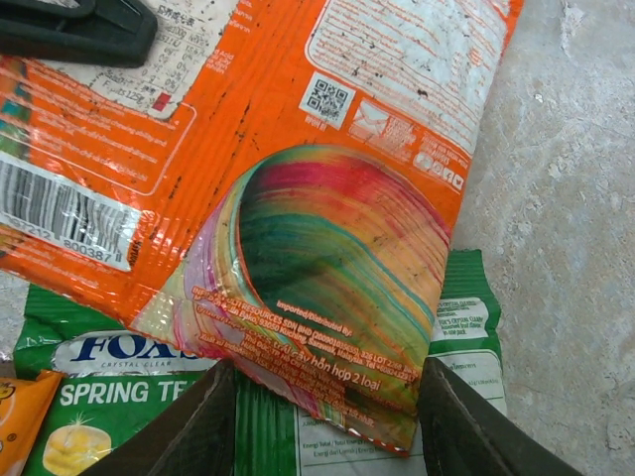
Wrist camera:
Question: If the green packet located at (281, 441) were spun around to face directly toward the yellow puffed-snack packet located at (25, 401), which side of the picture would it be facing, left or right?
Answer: left

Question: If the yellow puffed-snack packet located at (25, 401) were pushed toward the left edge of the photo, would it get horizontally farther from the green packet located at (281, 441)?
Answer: yes

